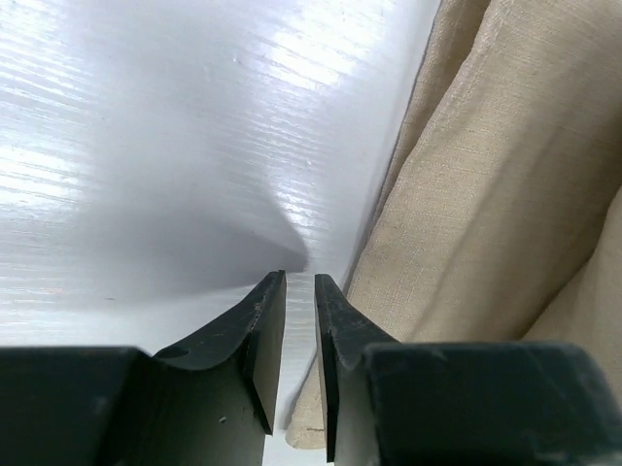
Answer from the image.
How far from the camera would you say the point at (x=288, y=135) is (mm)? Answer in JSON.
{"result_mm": 128}
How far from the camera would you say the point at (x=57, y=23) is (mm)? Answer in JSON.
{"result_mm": 94}
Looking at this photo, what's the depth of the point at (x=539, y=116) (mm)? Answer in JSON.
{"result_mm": 150}
